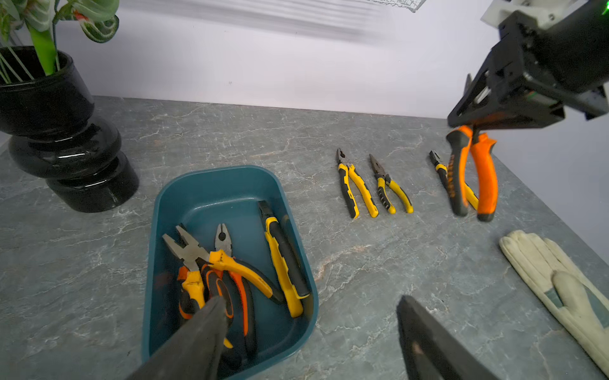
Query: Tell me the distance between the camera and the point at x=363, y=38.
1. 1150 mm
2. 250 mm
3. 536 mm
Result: 3
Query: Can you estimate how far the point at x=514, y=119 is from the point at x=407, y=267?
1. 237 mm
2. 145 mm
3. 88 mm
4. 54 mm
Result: 1
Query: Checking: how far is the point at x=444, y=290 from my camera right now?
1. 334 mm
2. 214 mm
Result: 1
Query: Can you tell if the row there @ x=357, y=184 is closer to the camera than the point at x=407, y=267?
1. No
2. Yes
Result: 1
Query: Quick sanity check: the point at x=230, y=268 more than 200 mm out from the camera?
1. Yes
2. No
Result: 1
